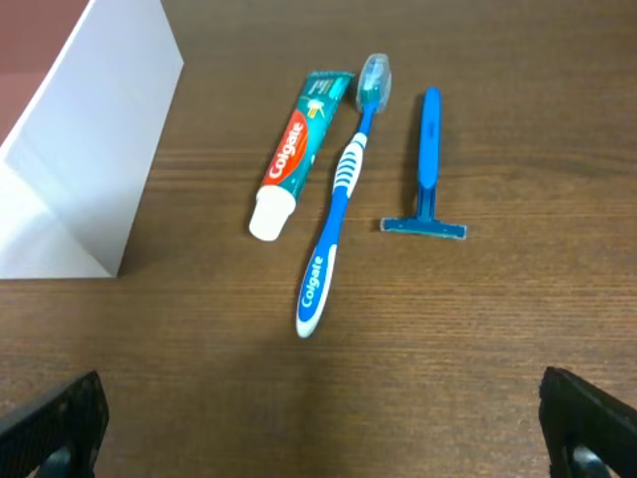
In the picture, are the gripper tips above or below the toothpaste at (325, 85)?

below

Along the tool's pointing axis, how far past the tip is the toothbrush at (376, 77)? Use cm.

21.7 cm

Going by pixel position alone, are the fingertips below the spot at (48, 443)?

no

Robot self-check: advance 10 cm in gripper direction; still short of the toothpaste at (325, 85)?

yes

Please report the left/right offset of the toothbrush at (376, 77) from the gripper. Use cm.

right: 3.9 cm

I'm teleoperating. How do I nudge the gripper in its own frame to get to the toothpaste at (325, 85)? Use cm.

right: 0.8 cm; up: 4.4 cm; forward: 23.1 cm

